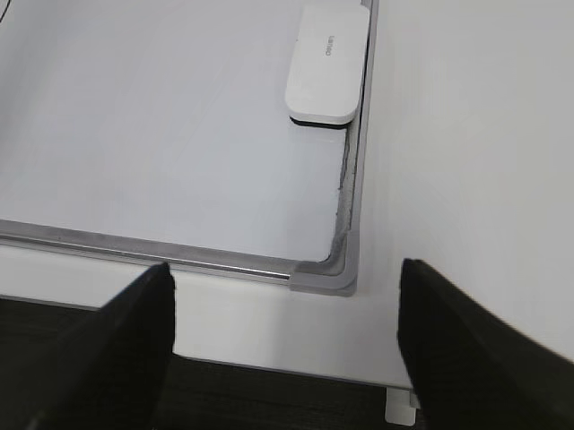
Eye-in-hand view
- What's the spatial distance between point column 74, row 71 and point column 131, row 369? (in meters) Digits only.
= 0.423
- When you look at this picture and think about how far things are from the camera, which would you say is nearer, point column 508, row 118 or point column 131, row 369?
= point column 131, row 369
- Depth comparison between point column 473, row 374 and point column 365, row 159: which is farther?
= point column 365, row 159
